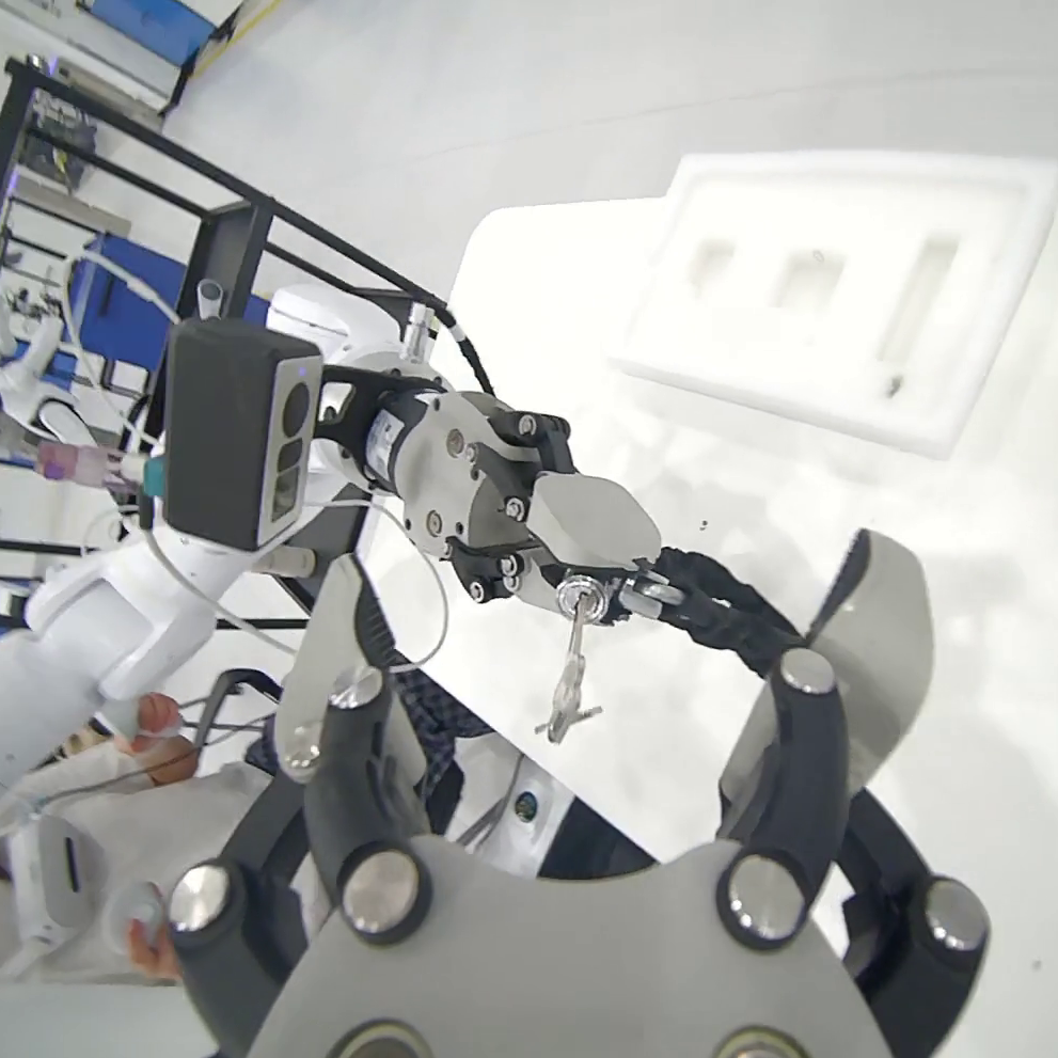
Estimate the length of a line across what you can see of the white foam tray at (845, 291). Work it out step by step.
True size ≈ 21.6 cm
Opposite edges: (794, 418), (868, 151)
Apparent size = sqrt((868 - 794)^2 + (418 - 151)^2) = 277 px
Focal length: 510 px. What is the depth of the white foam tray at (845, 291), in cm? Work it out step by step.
Depth = focal length * true size / apparent size = 510 * 21.6 / 277 = 39.8 cm
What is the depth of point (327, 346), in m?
0.28
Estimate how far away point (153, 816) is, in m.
0.72
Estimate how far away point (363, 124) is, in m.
2.10
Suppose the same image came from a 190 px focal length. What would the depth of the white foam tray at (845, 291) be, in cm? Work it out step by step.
Depth = focal length * true size / apparent size = 190 * 21.6 / 277 = 14.8 cm
